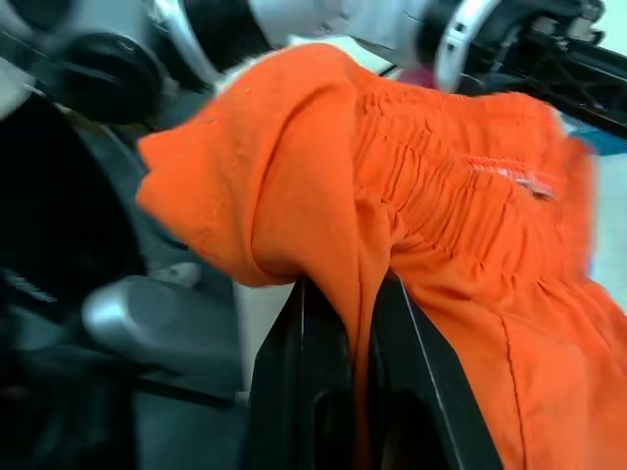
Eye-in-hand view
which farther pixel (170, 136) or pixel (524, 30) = Pixel (524, 30)
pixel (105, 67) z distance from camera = 22.3 centimetres
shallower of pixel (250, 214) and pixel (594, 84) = Pixel (250, 214)
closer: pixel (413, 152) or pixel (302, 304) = Pixel (302, 304)
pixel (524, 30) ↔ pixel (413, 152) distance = 11.3 centimetres
